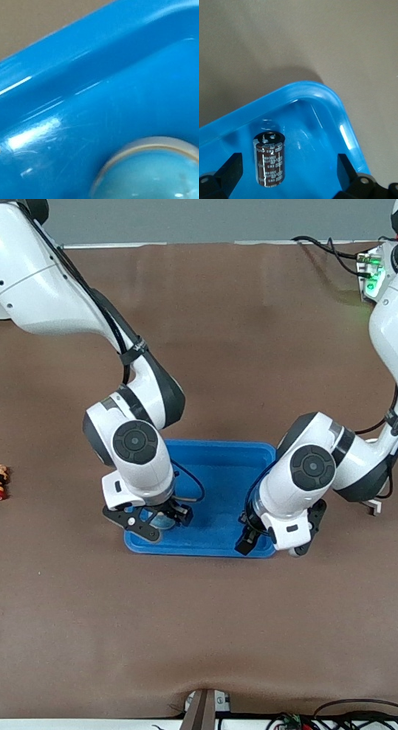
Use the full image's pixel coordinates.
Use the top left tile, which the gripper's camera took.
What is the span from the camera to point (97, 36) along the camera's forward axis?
14.2cm

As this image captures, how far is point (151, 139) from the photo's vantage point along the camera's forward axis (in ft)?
0.550

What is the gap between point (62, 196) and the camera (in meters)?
0.187

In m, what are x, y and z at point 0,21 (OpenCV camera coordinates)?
(-0.048, -0.039, 0.187)

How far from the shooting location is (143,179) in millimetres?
146

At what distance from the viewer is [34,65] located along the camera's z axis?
0.149 metres

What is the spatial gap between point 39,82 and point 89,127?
0.124ft

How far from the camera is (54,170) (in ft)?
0.612

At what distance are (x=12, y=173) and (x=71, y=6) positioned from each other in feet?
0.291

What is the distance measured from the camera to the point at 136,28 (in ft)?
0.455

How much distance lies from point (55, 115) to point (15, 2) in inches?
2.32

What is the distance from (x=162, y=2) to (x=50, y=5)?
0.066 meters

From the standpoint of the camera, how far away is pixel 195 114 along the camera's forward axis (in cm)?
16.4

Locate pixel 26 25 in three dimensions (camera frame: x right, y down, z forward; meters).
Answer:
(-0.035, -0.037, 0.183)

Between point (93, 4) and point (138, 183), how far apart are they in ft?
0.284

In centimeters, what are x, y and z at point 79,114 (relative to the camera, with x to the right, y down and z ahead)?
(-0.9, 0.7, 18.0)

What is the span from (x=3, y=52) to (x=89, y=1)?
50mm

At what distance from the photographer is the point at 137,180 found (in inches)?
5.75
